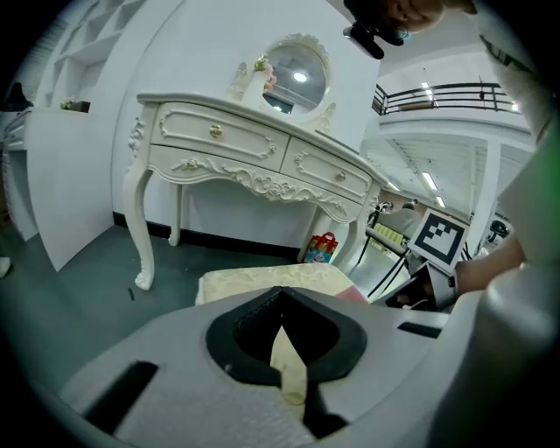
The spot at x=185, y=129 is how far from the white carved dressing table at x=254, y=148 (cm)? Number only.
19.1

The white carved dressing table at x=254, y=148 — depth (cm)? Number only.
34.0

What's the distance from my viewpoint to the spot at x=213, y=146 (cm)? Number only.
29.9

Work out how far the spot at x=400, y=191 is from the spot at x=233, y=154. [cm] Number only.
728.7

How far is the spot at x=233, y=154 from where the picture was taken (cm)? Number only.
32.9

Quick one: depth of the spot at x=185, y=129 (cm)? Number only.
25.3

